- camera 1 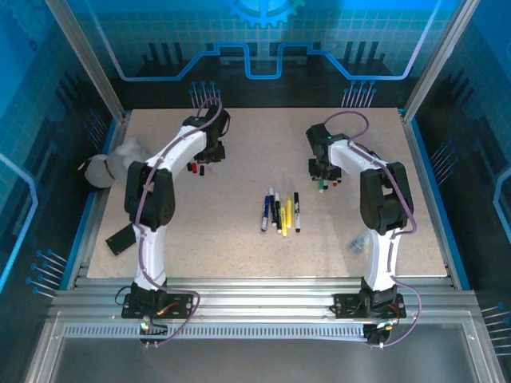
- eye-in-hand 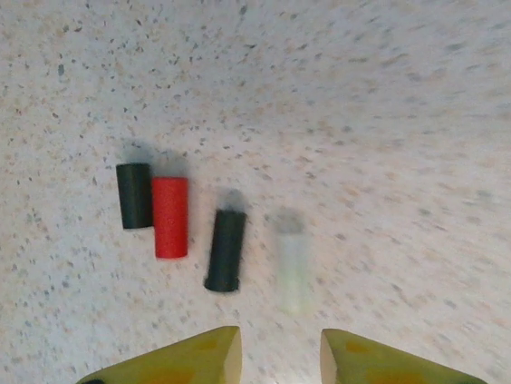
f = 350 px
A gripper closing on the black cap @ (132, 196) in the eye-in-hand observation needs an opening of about 1.5 centimeters.
